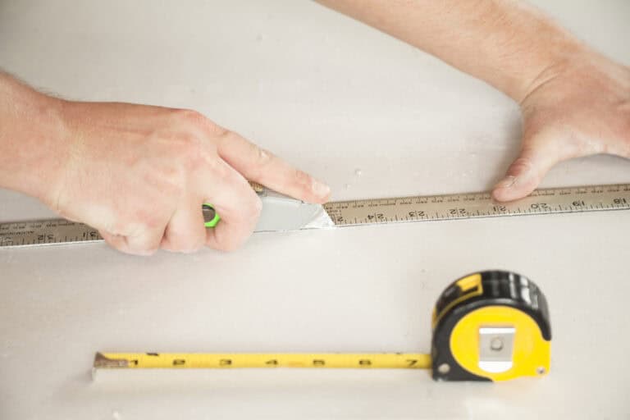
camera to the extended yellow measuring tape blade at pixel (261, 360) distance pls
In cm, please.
65 centimetres
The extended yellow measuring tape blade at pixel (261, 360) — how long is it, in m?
0.19 metres
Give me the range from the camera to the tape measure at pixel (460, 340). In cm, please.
62 centimetres
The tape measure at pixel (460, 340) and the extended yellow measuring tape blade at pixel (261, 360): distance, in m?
0.11 metres
